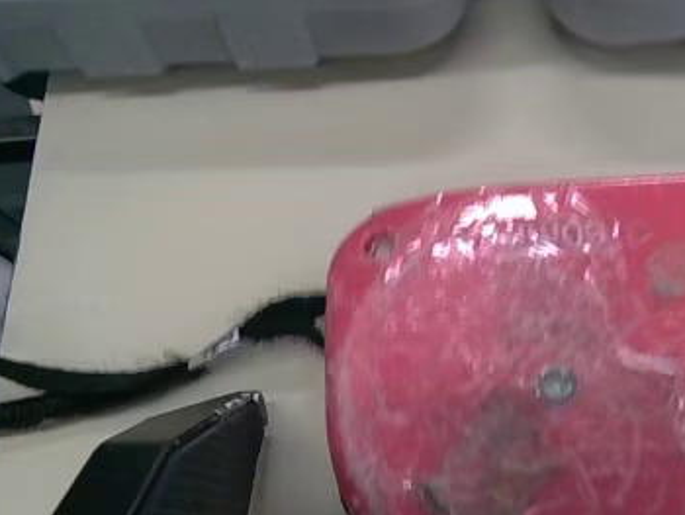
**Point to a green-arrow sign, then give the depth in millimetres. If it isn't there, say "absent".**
absent

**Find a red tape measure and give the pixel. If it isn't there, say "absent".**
<558, 390>

